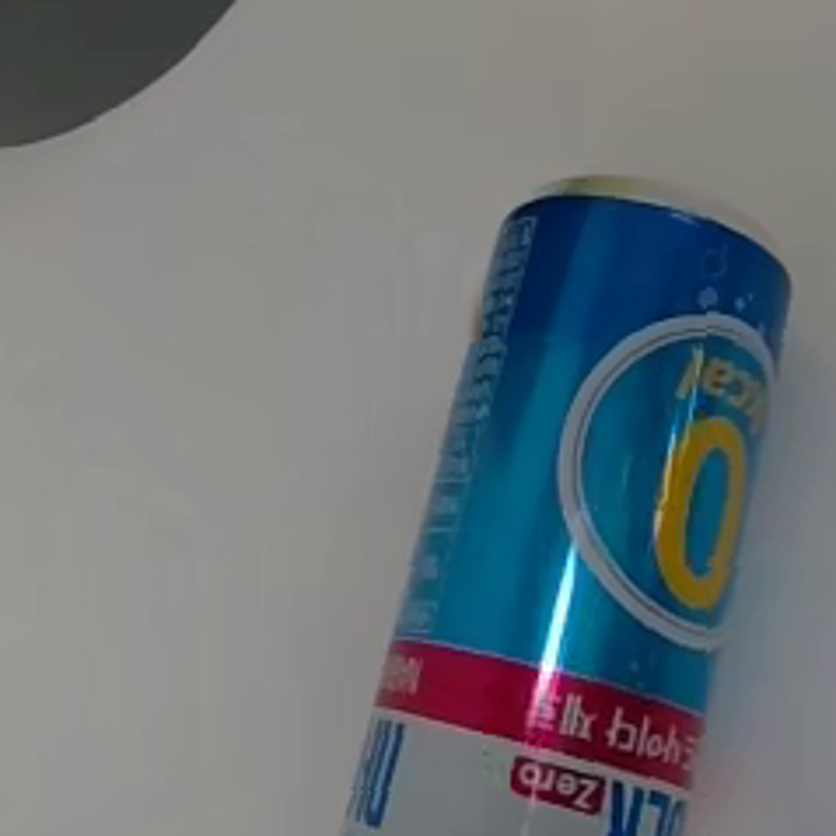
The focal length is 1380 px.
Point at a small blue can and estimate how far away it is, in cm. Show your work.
Location: (585, 624)
Endpoints: (406, 585), (714, 662)
Size in the image = sqrt((714 - 406)**2 + (662 - 585)**2) = 317 px
True size ~ 4.9 cm
Depth = focal length * true size / size in the image = 1380 * 4.9 / 317 = 21.3 cm
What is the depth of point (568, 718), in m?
0.20
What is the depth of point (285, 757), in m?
0.27
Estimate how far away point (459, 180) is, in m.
0.30
